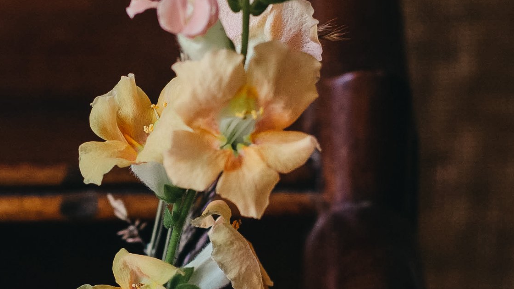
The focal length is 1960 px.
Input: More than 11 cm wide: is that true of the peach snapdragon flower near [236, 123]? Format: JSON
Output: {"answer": false}
